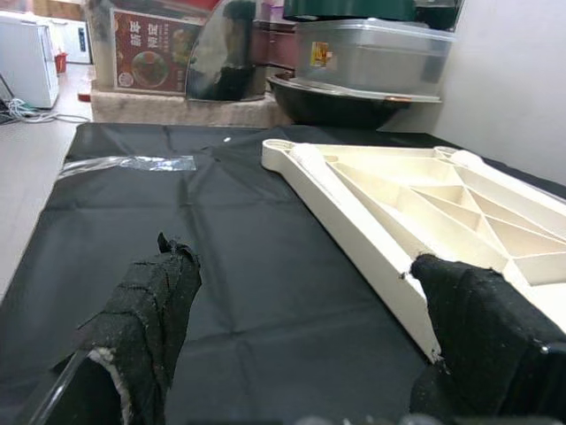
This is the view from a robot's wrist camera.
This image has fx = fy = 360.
[request] hey which is further back, the spot at <239, 370> or the spot at <518, 406>
Answer in a sentence.
[reply] Of the spot at <239, 370> and the spot at <518, 406>, the camera is farther from the spot at <239, 370>.
[request] Distance from the spot at <239, 370> to the spot at <264, 119>? Answer in a sentence.
[reply] A straight line from the spot at <264, 119> to the spot at <239, 370> would be 924 millimeters long.
[request] Estimate how far from the lens the spot at <264, 119> is. Answer in a sentence.
[reply] In camera coordinates, the spot at <264, 119> has a depth of 1063 millimeters.
[request] Let me know the depth of the spot at <320, 281>. Answer in a sentence.
[reply] The spot at <320, 281> appears at a camera distance of 309 millimeters.
[request] Do you think the spot at <285, 51> or the spot at <322, 241> is closer to the camera? Answer in a sentence.
[reply] Out of the spot at <285, 51> and the spot at <322, 241>, closest to the camera is the spot at <322, 241>.
[request] Give the depth of the spot at <151, 125> relative to the camera. Answer in a sentence.
[reply] The depth of the spot at <151, 125> is 683 millimeters.
